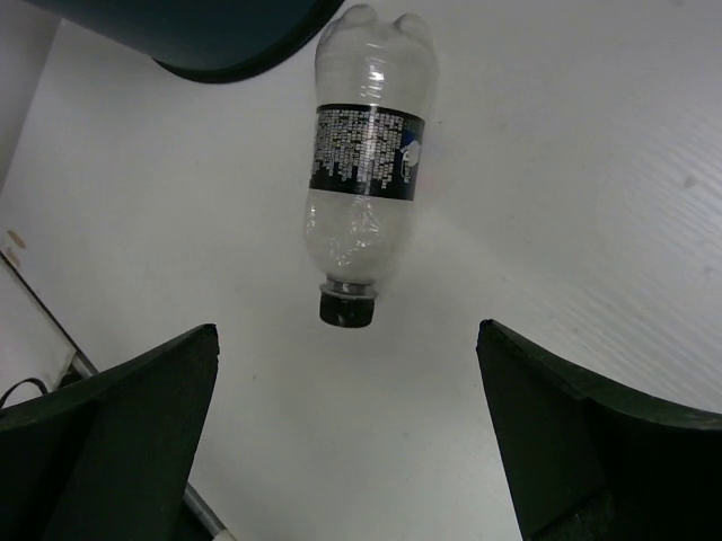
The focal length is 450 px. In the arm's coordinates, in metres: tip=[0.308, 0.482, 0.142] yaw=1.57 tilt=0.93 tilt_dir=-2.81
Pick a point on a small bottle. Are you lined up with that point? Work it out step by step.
Small bottle: at (377, 68)
Where the gripper would land, going straight down: (436, 303)
Offset right in the picture: about -0.011 m
Offset up in the picture: about 0.113 m
Picture right, in the arm's axes = (cos(yaw), sin(yaw)) = (cos(1.57), sin(1.57)) = (0.001, 1.000)
Picture up, in the arm's axes = (-sin(yaw), cos(yaw)) = (-1.000, 0.001)
Move = offset right * picture right + offset up * picture up = -0.011 * (0.001, 1.000) + 0.113 * (-1.000, 0.001) = (-0.113, -0.011) m
New position = tip + move = (0.308, 0.482) + (-0.113, -0.011) = (0.195, 0.471) m
Length of the move = sqrt((-0.113)^2 + (-0.011)^2) = 0.114 m
Lined up (within 0.02 m)? 0.114 >= 0.02, so no
